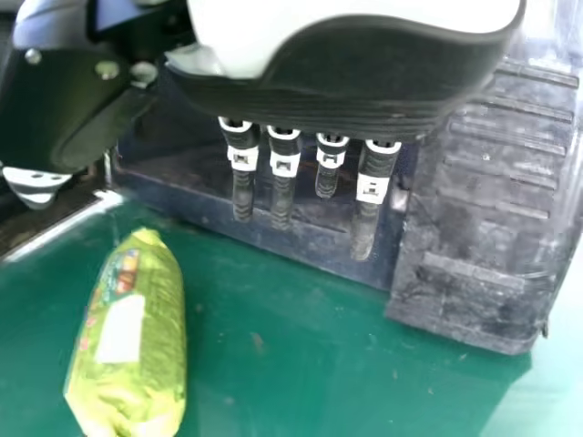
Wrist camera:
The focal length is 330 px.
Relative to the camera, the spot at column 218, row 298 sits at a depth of 24 cm.
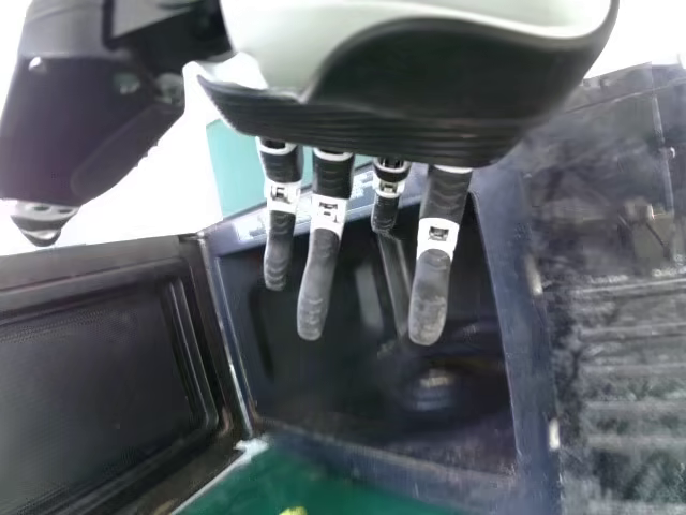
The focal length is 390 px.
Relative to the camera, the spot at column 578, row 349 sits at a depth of 14 cm.
